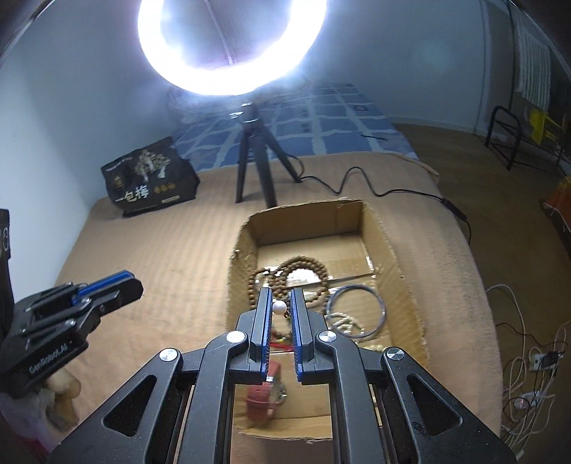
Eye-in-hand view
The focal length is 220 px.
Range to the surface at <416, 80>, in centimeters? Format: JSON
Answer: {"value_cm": 102.4}
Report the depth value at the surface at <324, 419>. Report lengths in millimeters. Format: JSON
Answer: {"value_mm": 162}
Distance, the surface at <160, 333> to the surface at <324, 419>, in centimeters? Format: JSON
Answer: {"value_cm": 24.4}
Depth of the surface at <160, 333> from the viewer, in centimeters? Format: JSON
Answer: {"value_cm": 26.1}
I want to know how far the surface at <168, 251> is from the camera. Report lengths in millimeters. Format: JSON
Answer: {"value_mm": 369}
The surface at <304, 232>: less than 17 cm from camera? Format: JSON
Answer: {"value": false}
